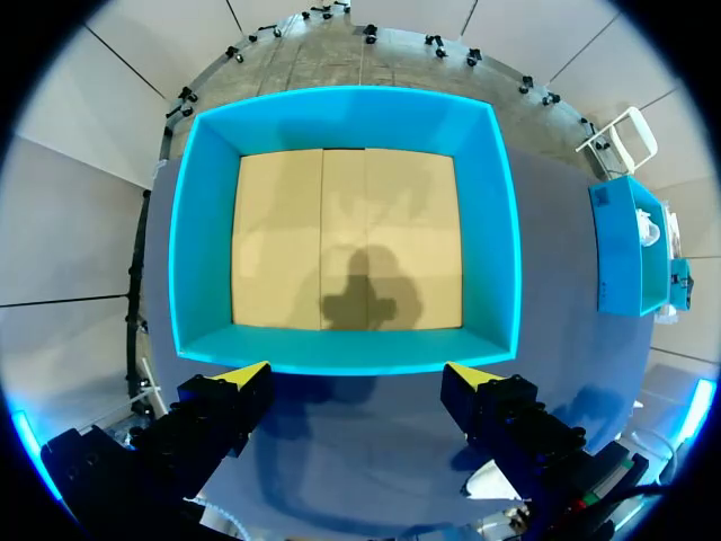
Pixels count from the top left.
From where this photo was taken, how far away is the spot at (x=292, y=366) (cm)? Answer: 20.2 cm from the camera.
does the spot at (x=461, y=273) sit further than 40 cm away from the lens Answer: Nope.
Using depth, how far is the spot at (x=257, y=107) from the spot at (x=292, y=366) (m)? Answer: It's about 0.293 m.
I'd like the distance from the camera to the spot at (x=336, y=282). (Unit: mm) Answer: 338 mm from the camera.
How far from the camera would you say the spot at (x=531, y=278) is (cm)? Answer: It's 34.5 cm away.
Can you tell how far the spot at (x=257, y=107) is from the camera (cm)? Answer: About 21.5 cm.
